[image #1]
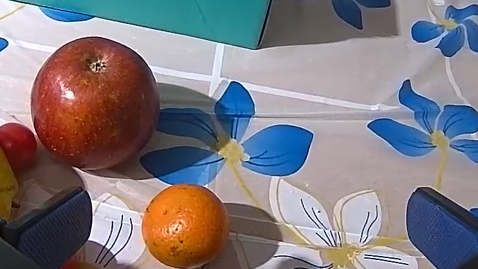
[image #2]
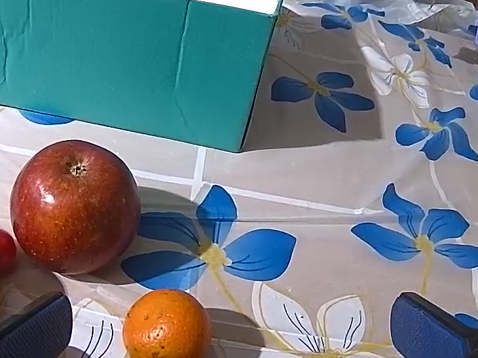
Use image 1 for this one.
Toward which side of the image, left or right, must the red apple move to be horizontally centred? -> Right
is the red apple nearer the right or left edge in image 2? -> Left
